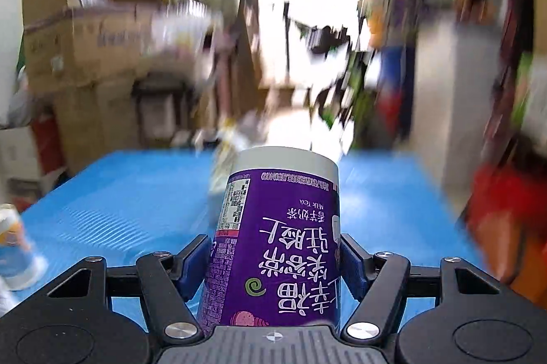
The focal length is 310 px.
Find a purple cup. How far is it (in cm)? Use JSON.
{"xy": [275, 243], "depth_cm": 10.2}
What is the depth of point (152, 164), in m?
0.581
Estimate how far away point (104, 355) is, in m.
0.044
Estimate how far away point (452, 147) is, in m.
1.183
